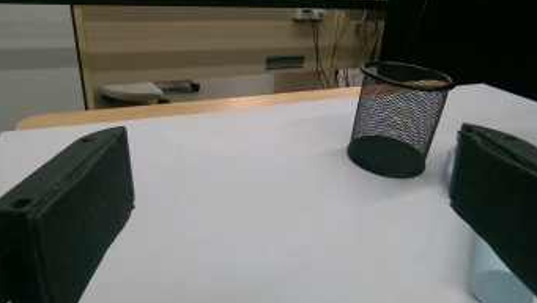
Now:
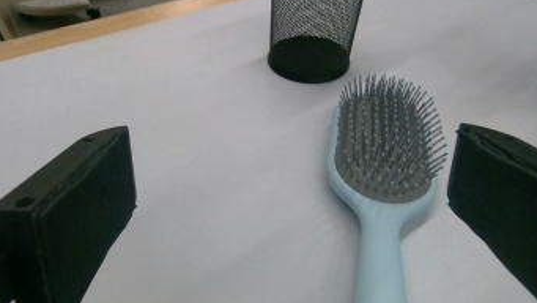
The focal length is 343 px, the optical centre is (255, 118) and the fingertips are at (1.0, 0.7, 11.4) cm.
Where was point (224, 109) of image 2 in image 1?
[308, 187]
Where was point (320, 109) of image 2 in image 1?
[399, 200]
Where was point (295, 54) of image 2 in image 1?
[375, 149]
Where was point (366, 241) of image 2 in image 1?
out of view
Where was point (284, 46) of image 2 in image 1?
[364, 142]
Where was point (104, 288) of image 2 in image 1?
out of view
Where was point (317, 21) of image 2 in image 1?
[397, 124]
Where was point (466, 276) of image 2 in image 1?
out of view
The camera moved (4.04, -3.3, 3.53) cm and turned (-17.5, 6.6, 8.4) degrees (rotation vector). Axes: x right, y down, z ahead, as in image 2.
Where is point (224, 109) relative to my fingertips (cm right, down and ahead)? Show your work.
Match in image 1: (308, 187)
Lens distortion: small
With the camera's turn undone = (308, 187) rotated by (17.5, -6.6, -8.4) degrees = (269, 76)
Parallax in x = 269 - 224 = 45 px
Pixels from centre = 269 - 255 = 14 px
Depth = (focal length * move right - pixels from centre * move ahead) / parallax = (343 * 4.04 - 14 * 3.53) / 45 = (1385.72 - 49.42) / 45 = 1336.3 / 45 = 29.7 cm
Right of the camera = (x - centre x) * depth / focal length = (224 - 255) * 29.7 / 343 = -2.7 cm
Down from the camera = (y - centre y) * depth / focal length = (109 - 118) * 29.7 / 343 = -0.8 cm
From the fingertips = (right, down, depth) - fingertips = (-2.7, -0.8, 29.7) - (1.0, 0.7, 11.4) = (-3.7, -1.5, 18.3) cm
Between the fingers? no
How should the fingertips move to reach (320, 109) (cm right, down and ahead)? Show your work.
Match in image 1: (399, 200)
Lens distortion: small
With the camera's turn undone = (399, 200) rotated by (17.5, -6.6, -8.4) degrees = (355, 75)
Parallax in x = 355 - 320 = 35 px
Pixels from centre = 355 - 255 = 100 px
Depth = (focal length * move right - pixels from centre * move ahead) / parallax = (343 * 4.04 - 100 * 3.53) / 35 = (1385.72 - 353) / 35 = 1032.72 / 35 = 29.5 cm
Right of the camera = (x - centre x) * depth / focal length = (320 - 255) * 29.5 / 343 = 5.6 cm
Down from the camera = (y - centre y) * depth / focal length = (109 - 118) * 29.5 / 343 = -0.8 cm
From the fingertips = (right, down, depth) - fingertips = (5.6, -0.8, 29.5) - (1.0, 0.7, 11.4) = (4.6, -1.5, 18.1) cm
Between the fingers? no
